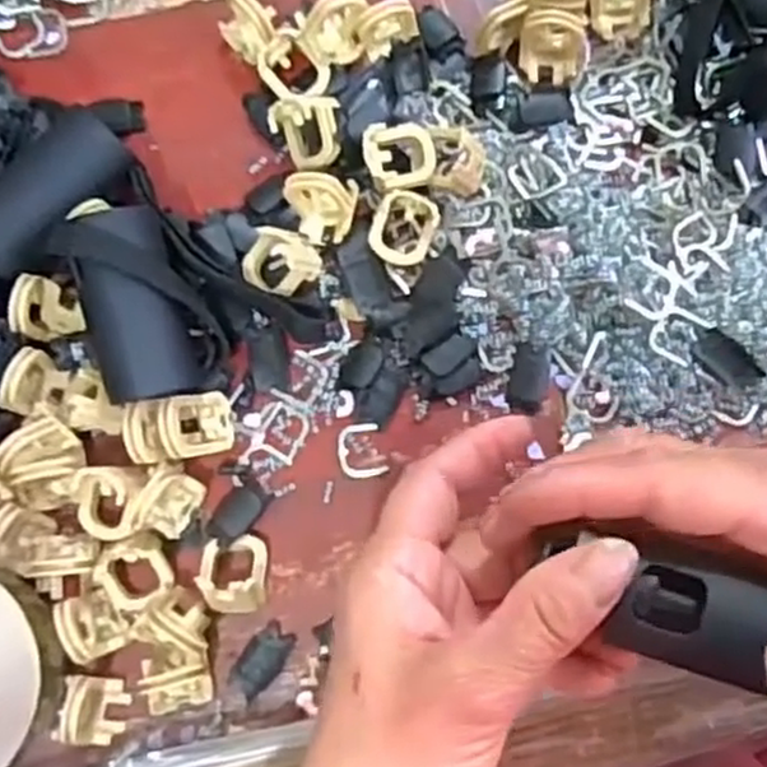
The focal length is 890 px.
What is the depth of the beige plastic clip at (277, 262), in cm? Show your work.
Opposite edges: (251, 247), (319, 279)
True span ~ 2.7 cm
Span in the image = sqrt((319 - 251)**2 + (279 - 247)**2) = 75 px
Depth = focal length * true span / span in the image = 890 * 2.7 / 75 = 32.0 cm
